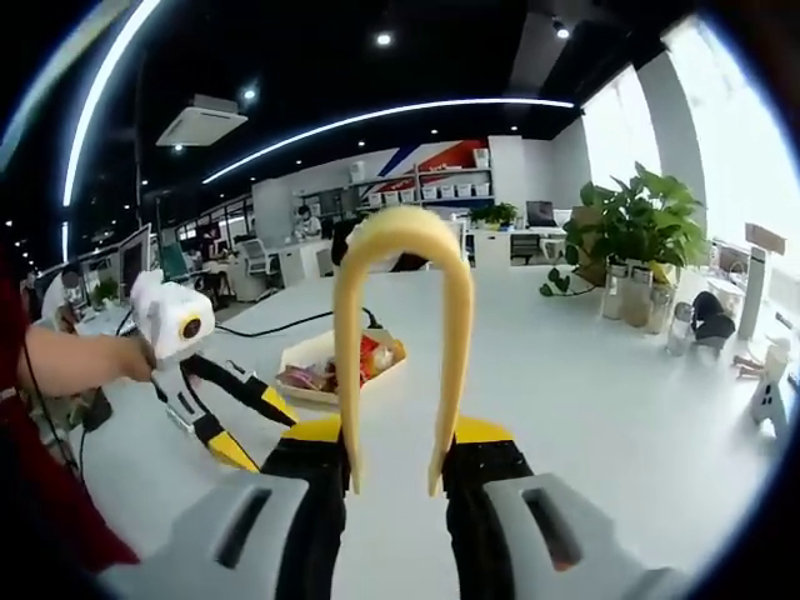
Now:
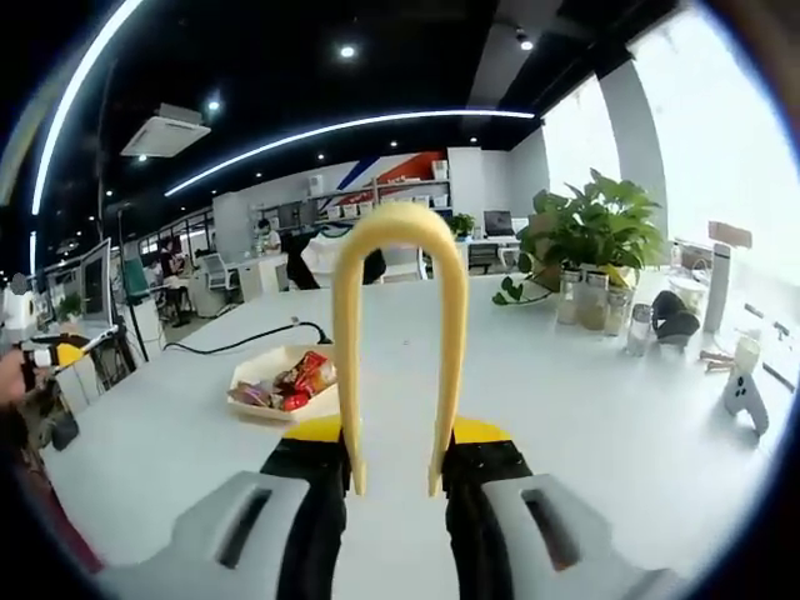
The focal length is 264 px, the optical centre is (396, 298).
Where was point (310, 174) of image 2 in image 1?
[351, 161]
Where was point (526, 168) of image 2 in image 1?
[568, 158]
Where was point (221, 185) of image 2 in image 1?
[260, 172]
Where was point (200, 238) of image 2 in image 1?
[239, 224]
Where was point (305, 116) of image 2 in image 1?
[344, 104]
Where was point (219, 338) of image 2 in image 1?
[262, 321]
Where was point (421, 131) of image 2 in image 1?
[462, 119]
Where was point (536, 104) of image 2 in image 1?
[576, 93]
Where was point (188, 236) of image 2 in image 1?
[226, 223]
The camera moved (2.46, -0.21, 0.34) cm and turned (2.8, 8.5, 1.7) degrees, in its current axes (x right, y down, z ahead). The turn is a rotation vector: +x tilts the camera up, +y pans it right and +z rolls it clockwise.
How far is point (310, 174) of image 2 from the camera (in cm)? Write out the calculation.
Match in image 1: (351, 161)
Lens distortion: too large to triangulate
Depth by eye ≈ 479.8 cm
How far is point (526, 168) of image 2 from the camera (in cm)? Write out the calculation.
Match in image 1: (568, 158)
Lens distortion: too large to triangulate
Depth by eye ≈ 371.7 cm
